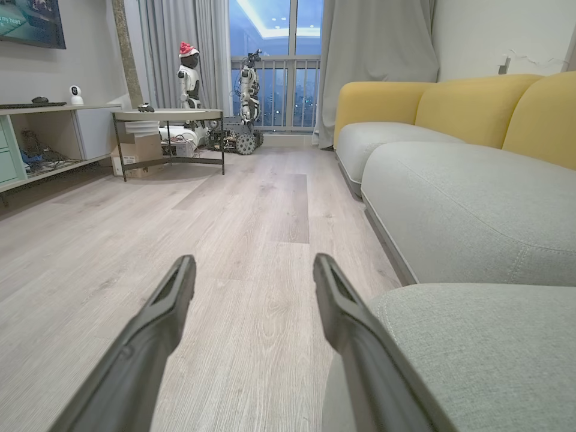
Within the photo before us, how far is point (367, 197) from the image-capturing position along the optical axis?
1.41 meters

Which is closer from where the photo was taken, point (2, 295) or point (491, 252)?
point (491, 252)

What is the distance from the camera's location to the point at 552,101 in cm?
118.7

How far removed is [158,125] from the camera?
7.057 feet

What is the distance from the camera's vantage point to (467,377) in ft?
0.80

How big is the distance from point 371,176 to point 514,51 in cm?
132.9

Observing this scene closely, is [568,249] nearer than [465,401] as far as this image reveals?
No

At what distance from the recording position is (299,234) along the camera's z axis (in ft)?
4.22

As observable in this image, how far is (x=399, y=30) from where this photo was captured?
2.92 metres

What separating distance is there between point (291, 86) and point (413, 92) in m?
1.54

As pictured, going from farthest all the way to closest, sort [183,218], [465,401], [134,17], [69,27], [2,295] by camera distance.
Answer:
[134,17] > [69,27] > [183,218] > [2,295] > [465,401]

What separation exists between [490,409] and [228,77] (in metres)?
3.58

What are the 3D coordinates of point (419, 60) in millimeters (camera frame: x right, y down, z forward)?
(1204, -1441, 2902)

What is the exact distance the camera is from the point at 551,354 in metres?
0.26

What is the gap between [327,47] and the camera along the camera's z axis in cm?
310.2

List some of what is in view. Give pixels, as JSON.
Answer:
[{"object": "low table", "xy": [167, 113]}, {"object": "tall glass balcony window", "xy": [277, 36]}]

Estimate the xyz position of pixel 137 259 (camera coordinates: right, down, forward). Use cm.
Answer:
(-55.1, 16.2, 103.5)

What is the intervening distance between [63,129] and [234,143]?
155.3 centimetres
